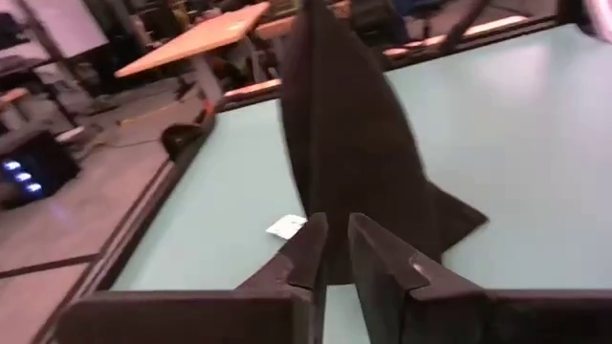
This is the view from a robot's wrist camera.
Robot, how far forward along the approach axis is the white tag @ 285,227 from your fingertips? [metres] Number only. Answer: 0.22
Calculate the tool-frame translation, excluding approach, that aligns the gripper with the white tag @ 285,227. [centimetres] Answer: left 4, down 12
